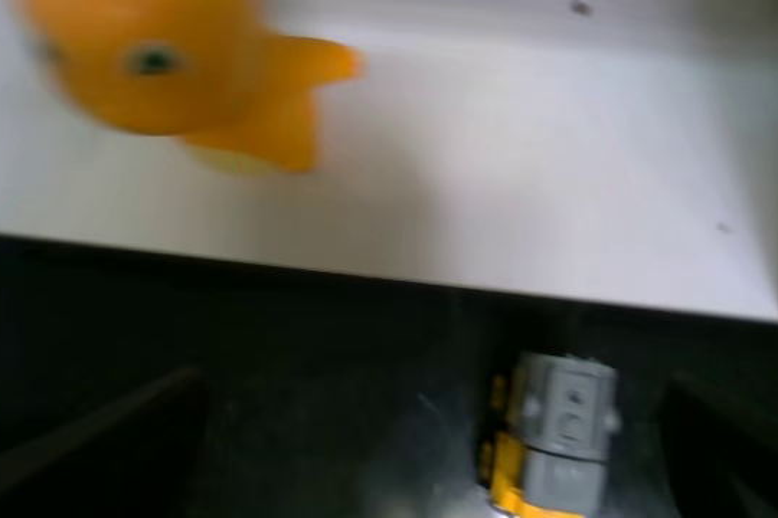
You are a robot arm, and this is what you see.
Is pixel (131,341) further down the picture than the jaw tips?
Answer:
No.
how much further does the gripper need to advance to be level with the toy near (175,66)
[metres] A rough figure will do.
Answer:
The fingertips would come level with the toy near (175,66) after a forward move of 0.08 m.
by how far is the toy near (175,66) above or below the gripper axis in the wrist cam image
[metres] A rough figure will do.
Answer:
The up/down offset of the toy near (175,66) from the tool axis, in the tool frame, is 0.06 m up.
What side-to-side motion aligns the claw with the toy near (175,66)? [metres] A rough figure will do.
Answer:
Seen from the wrist camera, the toy near (175,66) is offset from the fingertips by 0.07 m to the left.
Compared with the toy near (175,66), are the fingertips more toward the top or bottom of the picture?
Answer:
The fingertips are closer to the bottom edge than the toy near (175,66).
